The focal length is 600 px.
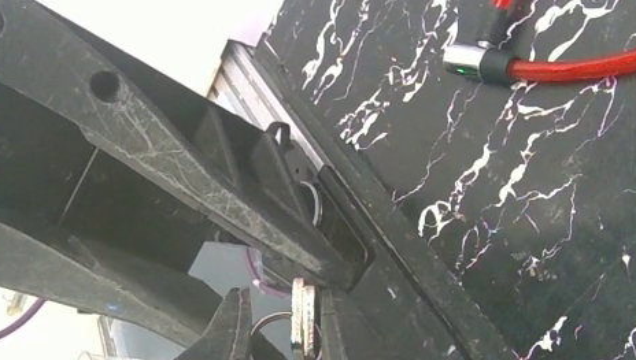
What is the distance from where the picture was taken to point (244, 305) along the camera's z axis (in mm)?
123

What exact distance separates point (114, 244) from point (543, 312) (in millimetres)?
299

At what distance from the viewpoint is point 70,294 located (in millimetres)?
156

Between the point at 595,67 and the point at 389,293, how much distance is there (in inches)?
9.26

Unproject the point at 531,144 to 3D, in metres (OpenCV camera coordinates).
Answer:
(0.148, -0.024, 0.421)

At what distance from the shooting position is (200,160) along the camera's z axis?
153 mm

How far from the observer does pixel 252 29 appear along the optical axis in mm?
790

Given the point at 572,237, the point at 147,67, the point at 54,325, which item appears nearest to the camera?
the point at 147,67

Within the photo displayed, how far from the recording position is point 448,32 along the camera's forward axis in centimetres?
50.4

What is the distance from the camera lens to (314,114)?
0.636m

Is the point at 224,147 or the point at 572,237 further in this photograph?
the point at 572,237

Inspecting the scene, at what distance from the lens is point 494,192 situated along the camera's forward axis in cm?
43.8

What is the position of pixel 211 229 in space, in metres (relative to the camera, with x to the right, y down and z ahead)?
(-0.038, 0.018, 0.212)

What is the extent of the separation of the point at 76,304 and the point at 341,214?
428mm

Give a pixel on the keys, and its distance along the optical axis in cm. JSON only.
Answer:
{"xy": [304, 318], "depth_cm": 14.4}

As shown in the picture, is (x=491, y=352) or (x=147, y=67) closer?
(x=147, y=67)

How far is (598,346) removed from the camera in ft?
1.166

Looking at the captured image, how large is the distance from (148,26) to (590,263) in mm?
591
